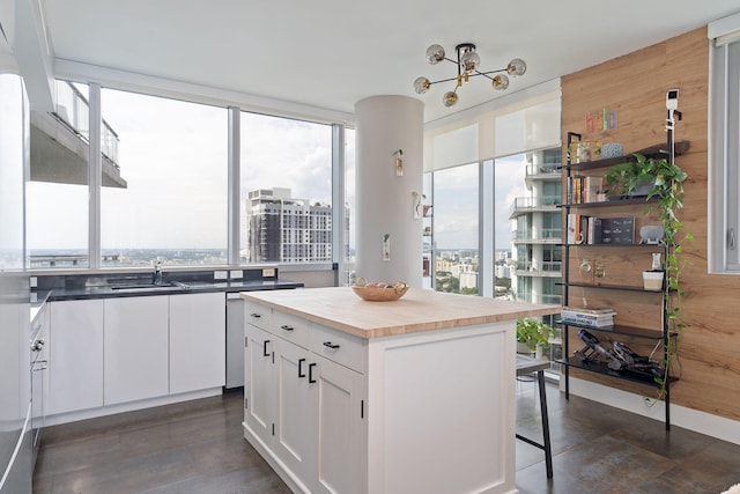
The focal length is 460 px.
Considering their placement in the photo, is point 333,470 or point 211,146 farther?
point 211,146

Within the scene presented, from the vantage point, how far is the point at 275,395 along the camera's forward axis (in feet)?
7.97

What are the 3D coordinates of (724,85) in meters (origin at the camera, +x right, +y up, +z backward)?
(2.30, 1.05, -2.98)

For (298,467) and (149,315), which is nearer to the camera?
(298,467)

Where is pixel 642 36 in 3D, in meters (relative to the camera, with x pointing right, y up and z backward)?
(1.88, 1.46, -3.18)

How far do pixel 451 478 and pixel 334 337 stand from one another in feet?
2.53

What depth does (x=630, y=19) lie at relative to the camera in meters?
2.94

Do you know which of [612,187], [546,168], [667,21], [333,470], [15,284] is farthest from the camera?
[546,168]

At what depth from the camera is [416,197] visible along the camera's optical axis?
4.63 meters

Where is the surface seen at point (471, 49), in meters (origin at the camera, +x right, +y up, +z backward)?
(0.74, 1.44, -3.34)

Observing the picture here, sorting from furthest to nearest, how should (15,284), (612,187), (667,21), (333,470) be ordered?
1. (612,187)
2. (667,21)
3. (333,470)
4. (15,284)

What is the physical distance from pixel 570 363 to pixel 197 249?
3.39 m

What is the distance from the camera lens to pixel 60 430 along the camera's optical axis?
9.96ft

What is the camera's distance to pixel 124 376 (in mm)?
3322

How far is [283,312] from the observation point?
2.36m

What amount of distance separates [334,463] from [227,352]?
6.95ft

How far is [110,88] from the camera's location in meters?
3.92

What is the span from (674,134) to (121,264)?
4.42m

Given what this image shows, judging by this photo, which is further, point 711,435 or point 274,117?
point 274,117

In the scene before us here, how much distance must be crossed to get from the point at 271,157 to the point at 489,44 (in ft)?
8.01

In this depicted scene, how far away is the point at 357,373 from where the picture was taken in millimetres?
1759

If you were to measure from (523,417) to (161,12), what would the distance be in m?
3.62

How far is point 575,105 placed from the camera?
152 inches
